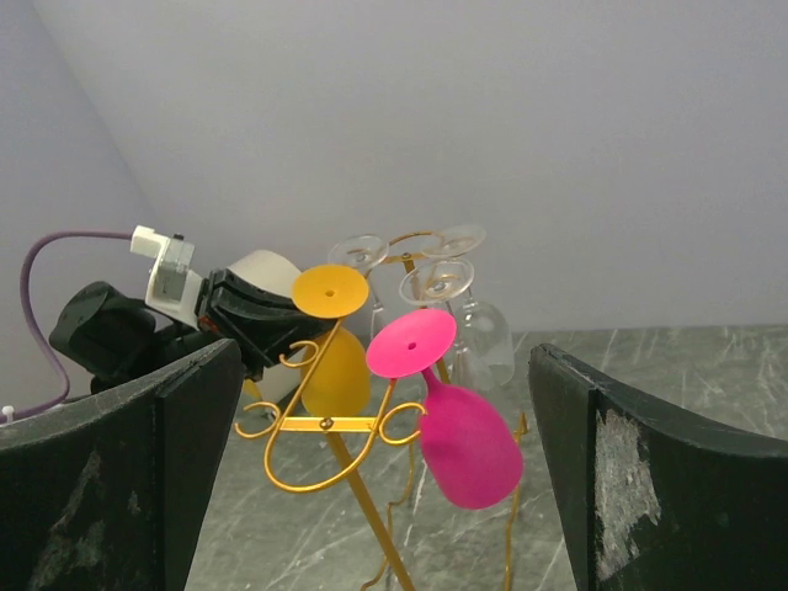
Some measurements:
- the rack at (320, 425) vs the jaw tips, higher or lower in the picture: lower
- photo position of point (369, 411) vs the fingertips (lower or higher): lower
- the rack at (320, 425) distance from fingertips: 0.210 metres
